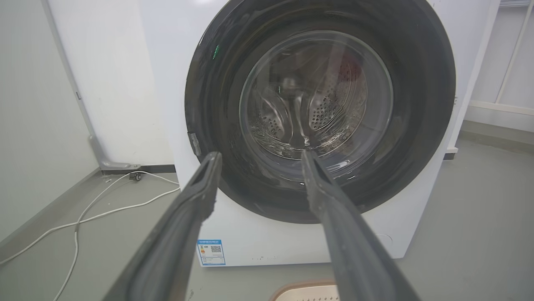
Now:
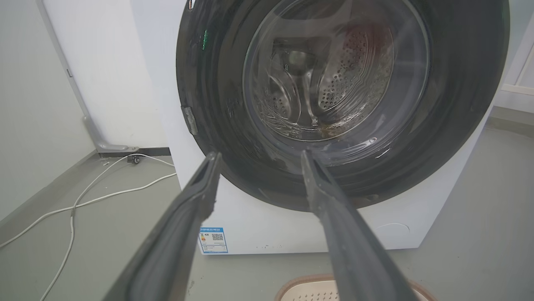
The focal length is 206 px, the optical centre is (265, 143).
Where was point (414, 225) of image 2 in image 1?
[396, 236]
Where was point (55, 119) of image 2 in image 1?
[63, 139]
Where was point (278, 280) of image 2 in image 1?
[272, 290]
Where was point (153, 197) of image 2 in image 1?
[154, 213]
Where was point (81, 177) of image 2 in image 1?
[84, 193]
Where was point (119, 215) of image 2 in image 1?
[121, 231]
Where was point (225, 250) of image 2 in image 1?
[223, 262]
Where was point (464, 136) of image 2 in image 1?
[428, 155]
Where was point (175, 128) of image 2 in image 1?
[181, 150]
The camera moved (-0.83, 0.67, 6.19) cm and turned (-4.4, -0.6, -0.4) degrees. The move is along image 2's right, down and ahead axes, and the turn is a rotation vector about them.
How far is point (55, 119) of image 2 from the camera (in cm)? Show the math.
Match in image 1: (63, 139)
Lens distortion: too large to triangulate
Depth: about 81.9 cm
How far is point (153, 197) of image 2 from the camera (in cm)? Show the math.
Match in image 1: (154, 213)
Lens distortion: small
Without the rotation = (154, 213) rotated by (4.4, 0.6, 0.4) degrees = (159, 195)
Shift in x = 159 - 153 = 6 px, too small to triangulate
Depth: about 82.5 cm
